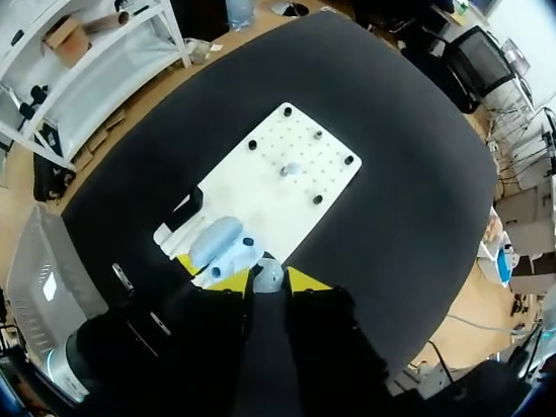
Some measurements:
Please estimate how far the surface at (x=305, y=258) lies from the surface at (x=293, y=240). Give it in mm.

30 mm

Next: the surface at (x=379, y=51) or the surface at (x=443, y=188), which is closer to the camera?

the surface at (x=443, y=188)

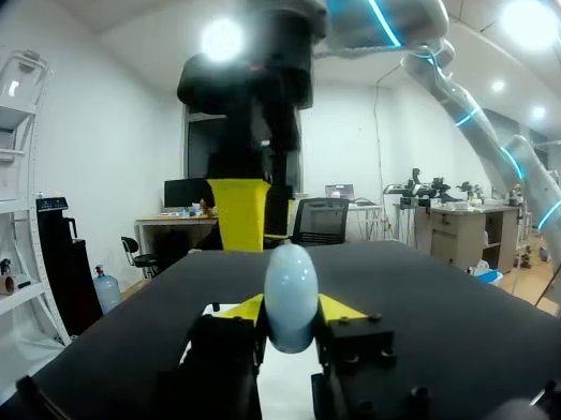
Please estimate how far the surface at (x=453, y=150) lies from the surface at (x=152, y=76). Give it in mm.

4270 mm

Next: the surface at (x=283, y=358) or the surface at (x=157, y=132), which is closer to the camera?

the surface at (x=283, y=358)

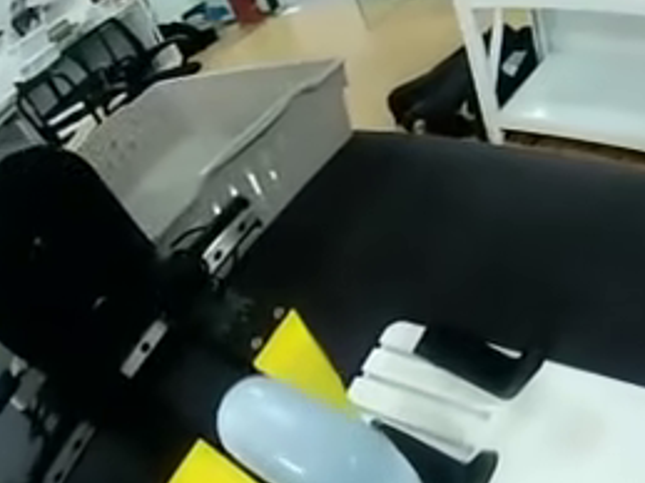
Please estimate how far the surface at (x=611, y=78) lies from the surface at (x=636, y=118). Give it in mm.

267 mm

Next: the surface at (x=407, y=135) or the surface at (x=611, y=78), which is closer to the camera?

the surface at (x=407, y=135)

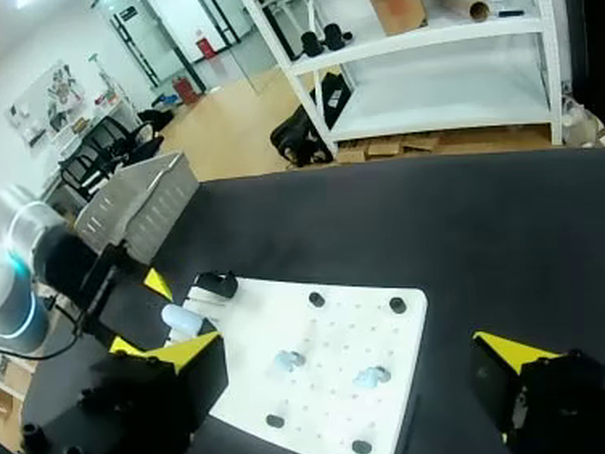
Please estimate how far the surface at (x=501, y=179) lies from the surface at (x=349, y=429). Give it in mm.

282 mm

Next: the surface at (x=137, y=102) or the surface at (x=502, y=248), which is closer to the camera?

the surface at (x=502, y=248)

